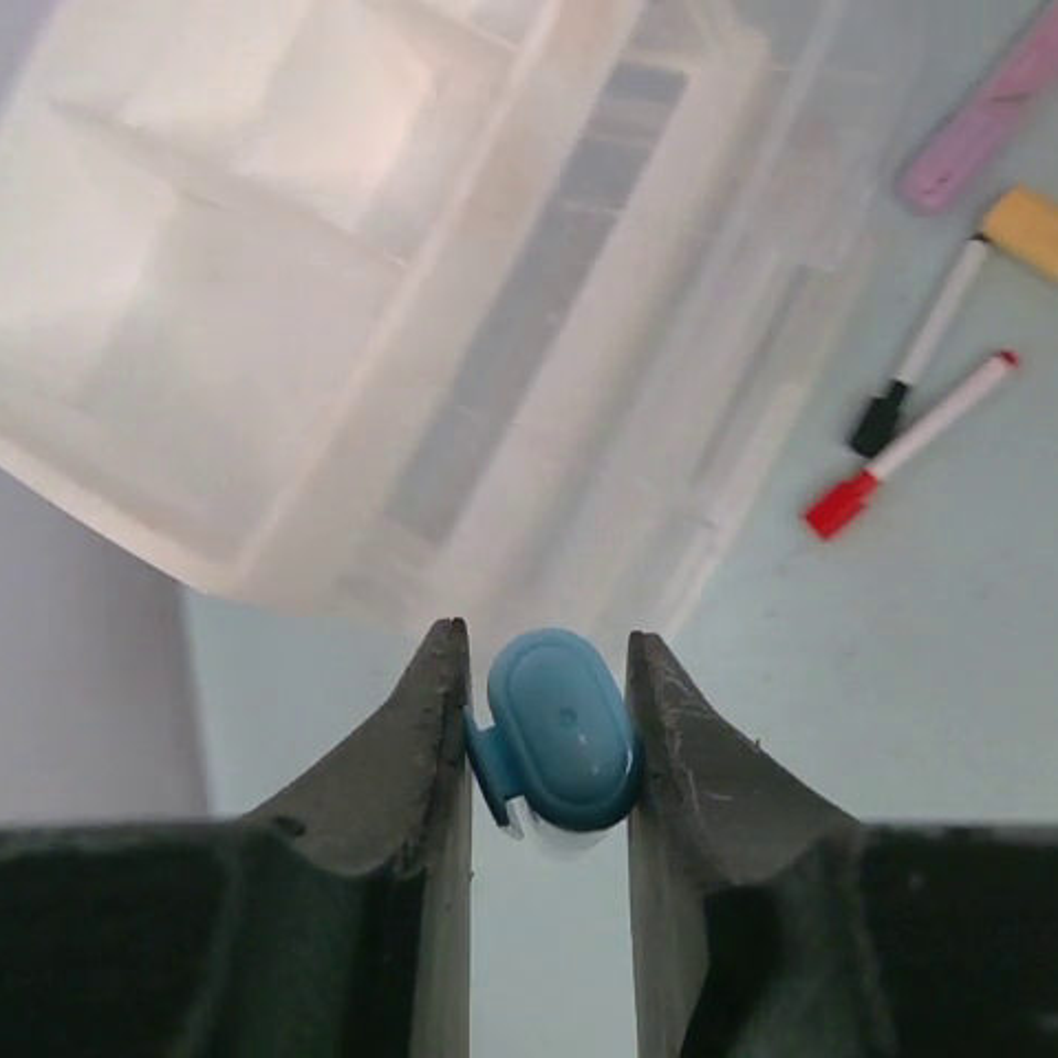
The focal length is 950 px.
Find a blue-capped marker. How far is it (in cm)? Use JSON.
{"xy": [554, 754], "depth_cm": 10.6}
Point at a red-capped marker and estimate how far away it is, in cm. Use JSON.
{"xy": [834, 512], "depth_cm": 39.3}
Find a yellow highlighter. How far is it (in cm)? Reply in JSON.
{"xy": [1034, 230], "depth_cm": 37.3}
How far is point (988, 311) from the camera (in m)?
0.391
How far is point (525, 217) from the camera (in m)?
0.257
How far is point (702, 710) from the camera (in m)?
0.105
